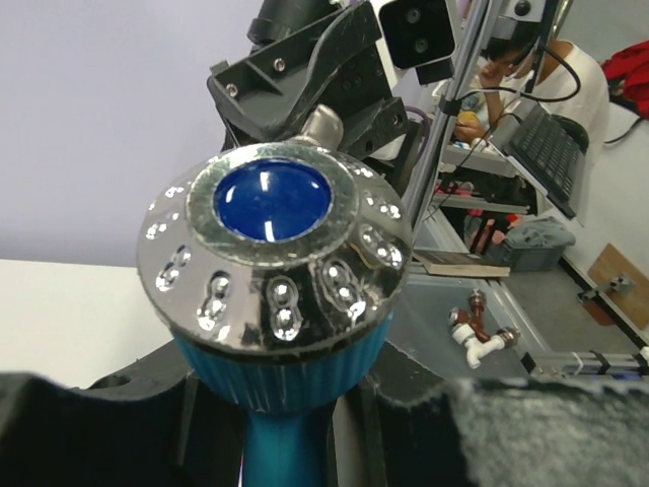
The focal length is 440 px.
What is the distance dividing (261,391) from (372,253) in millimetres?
26

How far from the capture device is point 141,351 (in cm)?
70.3

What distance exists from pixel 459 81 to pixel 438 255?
47.0 centimetres

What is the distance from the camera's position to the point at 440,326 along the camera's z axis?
2.947 ft

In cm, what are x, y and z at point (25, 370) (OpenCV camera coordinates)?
(-44.4, 18.9, 62.7)

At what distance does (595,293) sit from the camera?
2.577 m

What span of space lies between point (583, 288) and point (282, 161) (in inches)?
120.69

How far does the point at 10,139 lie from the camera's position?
2.427ft

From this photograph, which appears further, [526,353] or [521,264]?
[521,264]

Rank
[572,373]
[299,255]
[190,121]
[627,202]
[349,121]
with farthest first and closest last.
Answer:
[627,202] > [572,373] > [190,121] > [349,121] > [299,255]

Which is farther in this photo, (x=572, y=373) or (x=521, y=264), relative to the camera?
(x=521, y=264)

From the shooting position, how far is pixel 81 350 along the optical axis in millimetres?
679

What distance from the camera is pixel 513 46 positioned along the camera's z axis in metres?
0.693

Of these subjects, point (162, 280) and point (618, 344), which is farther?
point (618, 344)

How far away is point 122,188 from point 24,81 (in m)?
0.228

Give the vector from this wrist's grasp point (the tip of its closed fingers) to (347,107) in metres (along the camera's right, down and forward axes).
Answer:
(0.024, -0.100, 0.115)

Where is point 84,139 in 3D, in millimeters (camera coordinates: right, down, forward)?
(-426, -184, 760)

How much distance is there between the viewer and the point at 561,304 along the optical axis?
8.328ft

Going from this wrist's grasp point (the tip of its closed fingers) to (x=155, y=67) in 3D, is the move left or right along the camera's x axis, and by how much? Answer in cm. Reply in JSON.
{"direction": "left", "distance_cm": 26.7}

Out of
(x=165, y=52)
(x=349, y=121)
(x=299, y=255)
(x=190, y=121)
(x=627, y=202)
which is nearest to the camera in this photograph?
(x=299, y=255)

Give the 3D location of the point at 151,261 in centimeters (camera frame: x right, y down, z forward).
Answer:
(-2.6, 0.3, 6.5)

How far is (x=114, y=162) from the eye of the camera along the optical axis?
791 mm

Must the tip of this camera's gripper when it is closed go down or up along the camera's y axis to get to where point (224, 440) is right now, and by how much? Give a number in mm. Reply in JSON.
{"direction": "down", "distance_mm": 21}

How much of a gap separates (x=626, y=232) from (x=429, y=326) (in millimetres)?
2177

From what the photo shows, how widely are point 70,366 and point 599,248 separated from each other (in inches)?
111.41

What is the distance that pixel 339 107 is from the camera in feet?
0.860

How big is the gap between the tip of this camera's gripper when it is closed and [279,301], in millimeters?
90
